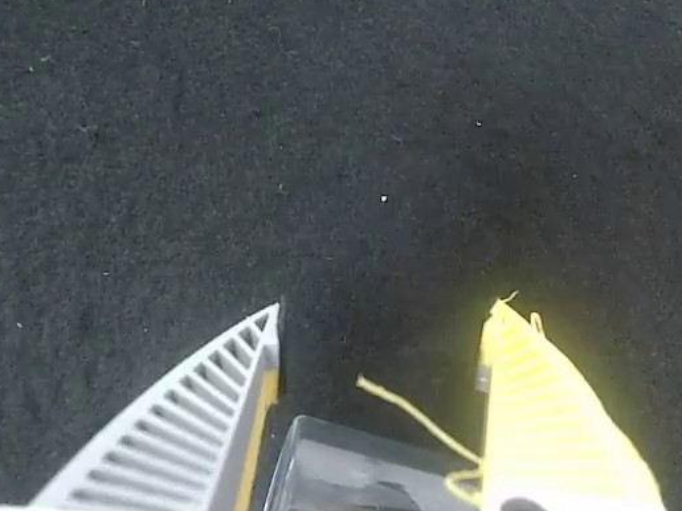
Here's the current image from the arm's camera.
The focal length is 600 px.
Q1. Need the farther of the surface at x=187, y=155 and the surface at x=531, y=453 from the camera.
a: the surface at x=531, y=453 b: the surface at x=187, y=155
A1. b

